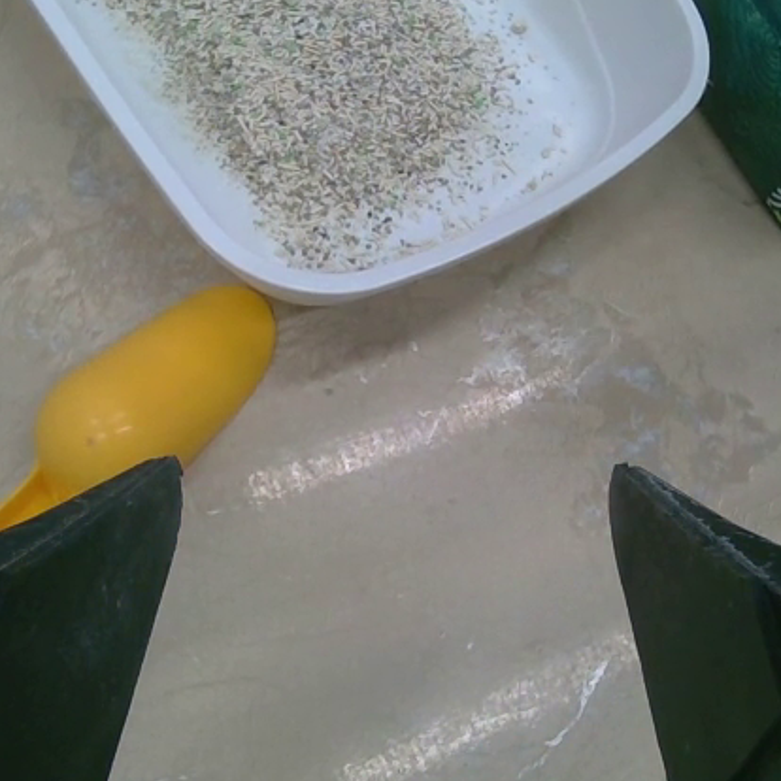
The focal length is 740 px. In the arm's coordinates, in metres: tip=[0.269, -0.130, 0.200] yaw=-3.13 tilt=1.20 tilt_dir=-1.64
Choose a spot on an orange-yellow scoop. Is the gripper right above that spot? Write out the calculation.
Orange-yellow scoop: at (157, 387)
Spot straight below the gripper: (325, 557)
Error right in the image ≈ -0.072 m
Error up in the image ≈ 0.060 m
Image right, in the arm's axes = (cos(yaw), sin(yaw)) = (cos(-3.13), sin(-3.13)) = (-1.000, -0.012)
Image up, in the arm's axes = (-sin(yaw), cos(yaw)) = (0.012, -1.000)
Move = error right × image right + error up × image up = -0.072 × (-1.000, -0.012) + 0.060 × (0.012, -1.000) = (0.073, -0.059) m
Target = tip + move = (0.269, -0.130) + (0.073, -0.059) = (0.342, -0.189) m
Length of the move = √(0.073² + (-0.059)²) = 0.094 m
Lined up (within 0.02 m)? 0.094 ≥ 0.02, so no
